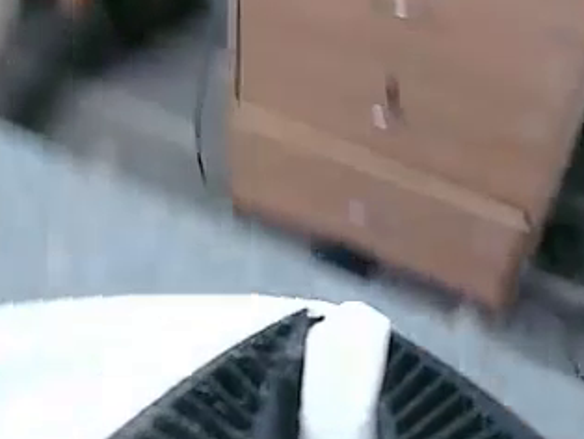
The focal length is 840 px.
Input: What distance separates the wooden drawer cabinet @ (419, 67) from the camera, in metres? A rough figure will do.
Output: Its depth is about 1.02 metres.
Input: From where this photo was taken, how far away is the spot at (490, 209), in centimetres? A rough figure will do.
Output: It's 111 centimetres away.
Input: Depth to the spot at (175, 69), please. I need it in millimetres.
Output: It's 1638 millimetres away.
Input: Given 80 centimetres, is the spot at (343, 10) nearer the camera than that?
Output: no
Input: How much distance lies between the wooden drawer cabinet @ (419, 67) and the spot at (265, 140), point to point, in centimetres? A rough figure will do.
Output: Close to 28 centimetres.
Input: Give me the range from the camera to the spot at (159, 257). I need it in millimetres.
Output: Roughly 449 millimetres.
